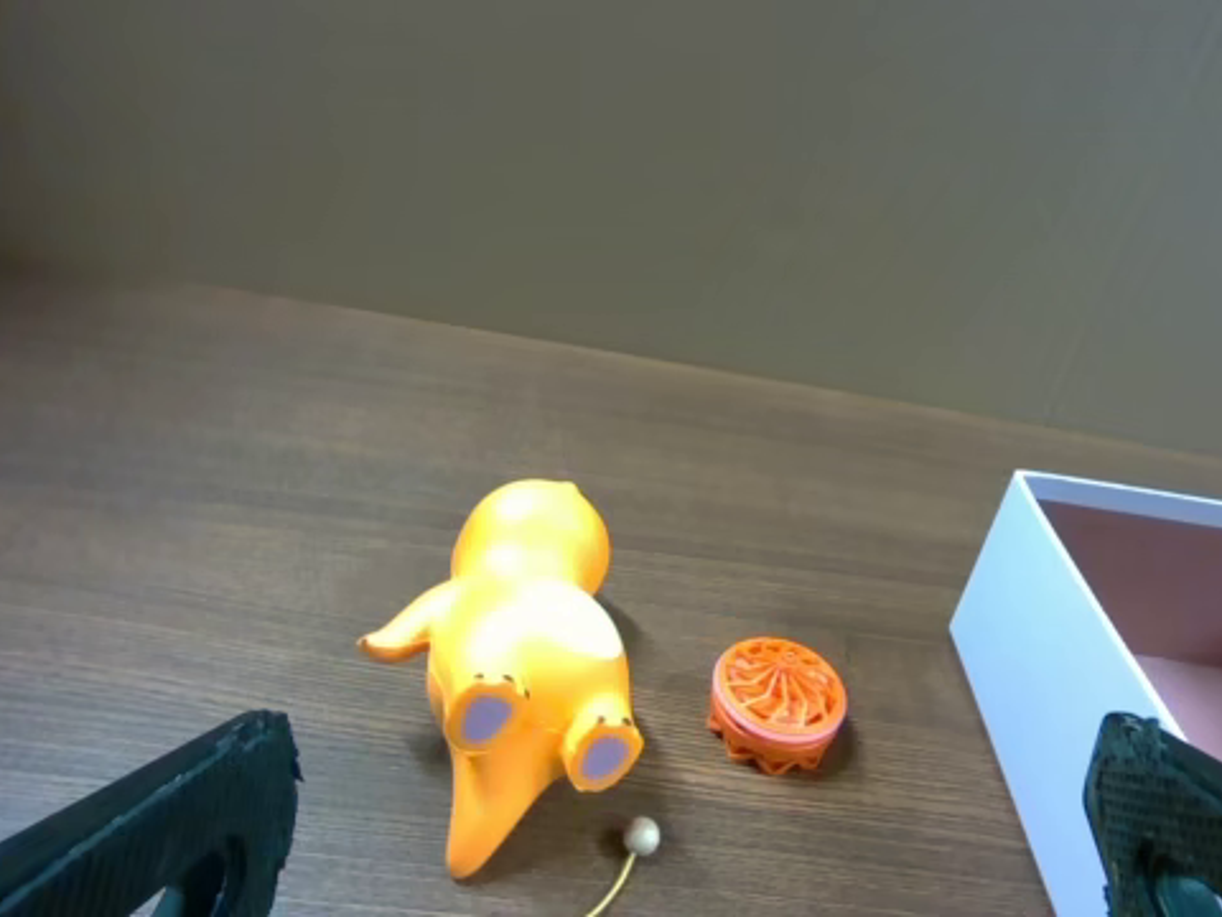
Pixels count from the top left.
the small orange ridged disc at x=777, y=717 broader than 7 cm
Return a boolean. false
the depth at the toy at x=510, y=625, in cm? Roughly 25.1 cm from the viewpoint.
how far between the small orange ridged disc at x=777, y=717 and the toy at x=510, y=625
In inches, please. It comes to 4.3 in.
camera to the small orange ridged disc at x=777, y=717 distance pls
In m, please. I'd estimate 0.303 m.
